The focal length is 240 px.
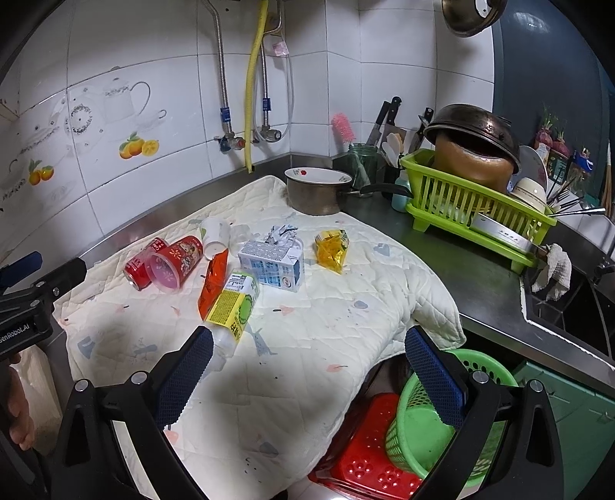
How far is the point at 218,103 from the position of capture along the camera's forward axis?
0.49 metres

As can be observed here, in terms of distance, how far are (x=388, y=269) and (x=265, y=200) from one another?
0.43 m

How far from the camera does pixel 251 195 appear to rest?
674 mm

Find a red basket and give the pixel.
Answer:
(365, 462)

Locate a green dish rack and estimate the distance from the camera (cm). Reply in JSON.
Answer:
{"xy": [473, 208], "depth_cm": 44.2}

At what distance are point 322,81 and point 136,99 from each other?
1.695 ft

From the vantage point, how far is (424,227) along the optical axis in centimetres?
56.4

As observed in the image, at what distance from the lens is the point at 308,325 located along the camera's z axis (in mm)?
354

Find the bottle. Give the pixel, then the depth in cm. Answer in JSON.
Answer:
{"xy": [231, 308], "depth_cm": 31.6}

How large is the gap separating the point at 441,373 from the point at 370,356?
0.864 feet

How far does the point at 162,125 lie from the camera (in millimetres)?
405

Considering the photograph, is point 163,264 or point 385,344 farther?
point 163,264

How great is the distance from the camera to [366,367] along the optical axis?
0.30 metres

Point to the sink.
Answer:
[565, 304]

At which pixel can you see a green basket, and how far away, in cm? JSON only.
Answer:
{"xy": [434, 423], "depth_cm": 41.4}

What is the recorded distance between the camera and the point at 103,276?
1.230 ft

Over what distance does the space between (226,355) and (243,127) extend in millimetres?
593

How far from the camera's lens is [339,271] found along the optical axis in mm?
444

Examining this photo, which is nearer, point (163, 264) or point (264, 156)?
point (163, 264)

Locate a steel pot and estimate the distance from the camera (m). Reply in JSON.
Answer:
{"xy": [317, 190], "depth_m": 0.577}

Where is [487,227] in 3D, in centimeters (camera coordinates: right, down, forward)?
(40.9, -7.7, 41.8)

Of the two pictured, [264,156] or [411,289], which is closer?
[411,289]

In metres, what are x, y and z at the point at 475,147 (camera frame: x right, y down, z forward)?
(0.370, -0.249, 0.375)
